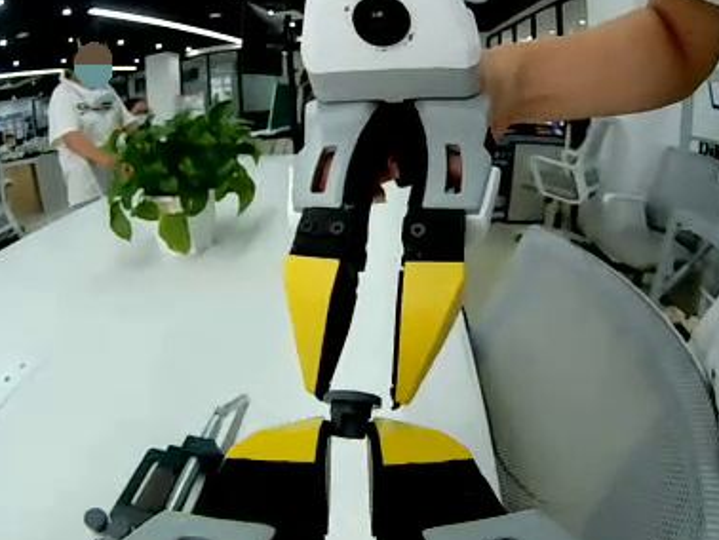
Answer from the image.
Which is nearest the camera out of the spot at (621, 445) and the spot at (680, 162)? the spot at (621, 445)
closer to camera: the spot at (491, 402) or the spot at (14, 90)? the spot at (491, 402)
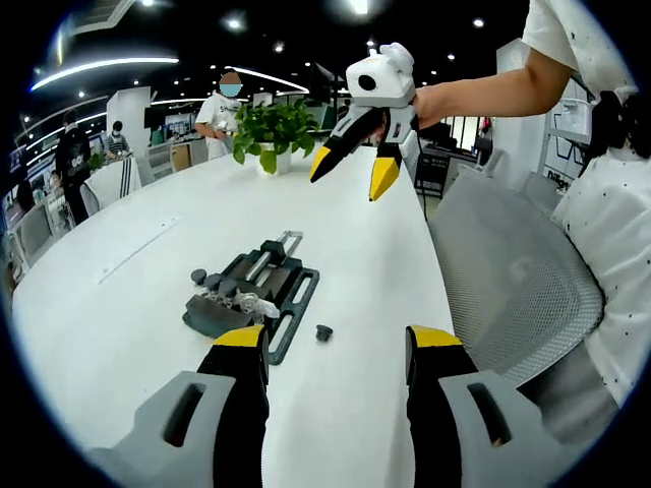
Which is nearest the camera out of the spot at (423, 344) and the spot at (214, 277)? the spot at (423, 344)
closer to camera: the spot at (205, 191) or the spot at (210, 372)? the spot at (210, 372)
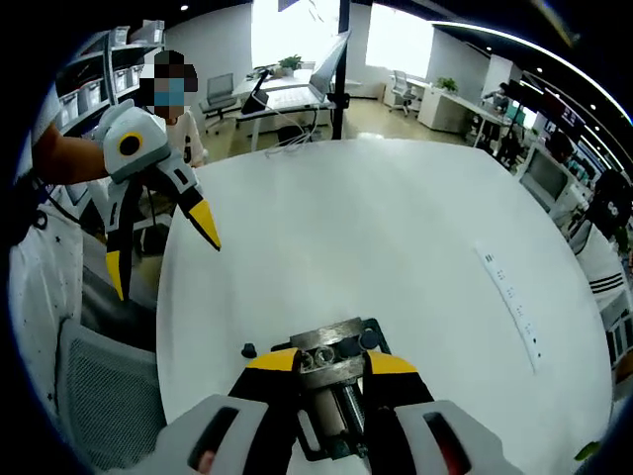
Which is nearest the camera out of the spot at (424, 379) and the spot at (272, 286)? the spot at (424, 379)
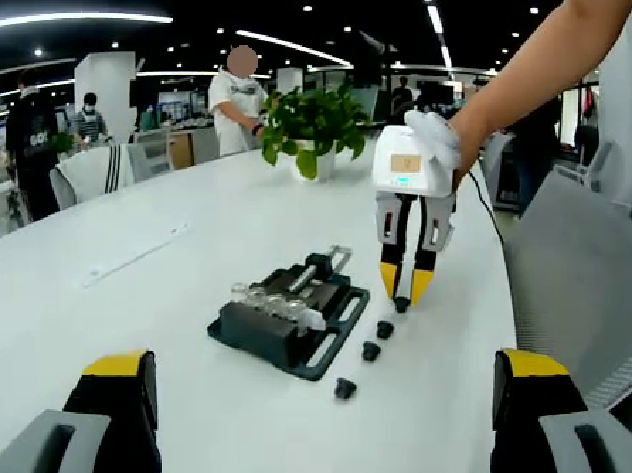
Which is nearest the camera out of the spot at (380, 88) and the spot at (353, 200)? the spot at (353, 200)
